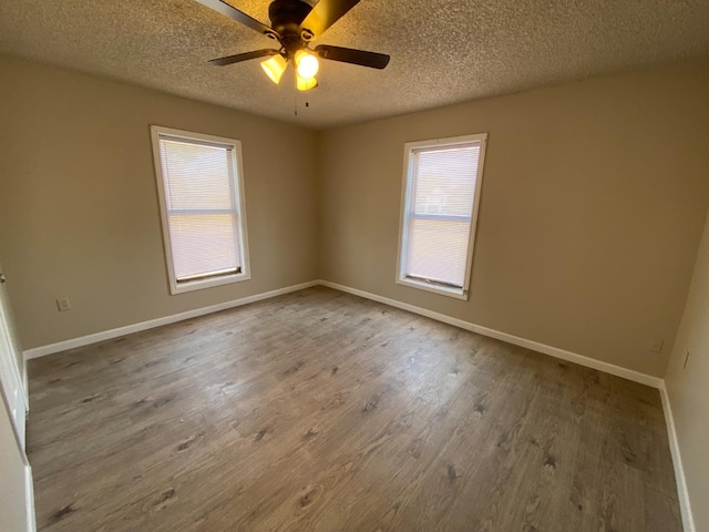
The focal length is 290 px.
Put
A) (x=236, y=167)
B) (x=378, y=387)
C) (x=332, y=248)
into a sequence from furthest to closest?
(x=332, y=248) → (x=236, y=167) → (x=378, y=387)

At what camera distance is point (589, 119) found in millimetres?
2289

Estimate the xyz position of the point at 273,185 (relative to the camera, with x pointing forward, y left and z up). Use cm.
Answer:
(389, 111, 109)

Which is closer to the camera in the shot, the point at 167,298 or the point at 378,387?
the point at 378,387

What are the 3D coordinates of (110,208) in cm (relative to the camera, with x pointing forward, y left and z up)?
(268, 229, 53)

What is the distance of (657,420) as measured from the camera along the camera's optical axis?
1.89 m

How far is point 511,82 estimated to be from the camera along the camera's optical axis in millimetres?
2395

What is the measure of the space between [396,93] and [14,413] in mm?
3424

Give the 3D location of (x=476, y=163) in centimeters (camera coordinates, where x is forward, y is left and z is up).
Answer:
(293, -125, 105)

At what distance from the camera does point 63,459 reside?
1.54 m

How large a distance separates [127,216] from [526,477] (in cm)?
372

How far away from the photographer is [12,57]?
82.8 inches

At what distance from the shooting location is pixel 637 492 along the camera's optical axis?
1.42 m

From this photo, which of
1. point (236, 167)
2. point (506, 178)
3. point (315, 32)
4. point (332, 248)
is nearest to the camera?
point (315, 32)

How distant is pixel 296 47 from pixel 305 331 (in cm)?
245

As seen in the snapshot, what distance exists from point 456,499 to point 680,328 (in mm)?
2102

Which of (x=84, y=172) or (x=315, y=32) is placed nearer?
(x=315, y=32)

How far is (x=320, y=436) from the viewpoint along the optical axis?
1.73 meters

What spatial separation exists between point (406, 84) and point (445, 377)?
8.25 ft

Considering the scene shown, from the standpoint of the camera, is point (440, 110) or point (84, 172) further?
point (440, 110)

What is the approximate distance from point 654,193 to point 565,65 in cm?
114

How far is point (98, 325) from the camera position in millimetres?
2771

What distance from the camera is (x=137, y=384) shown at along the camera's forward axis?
7.09ft
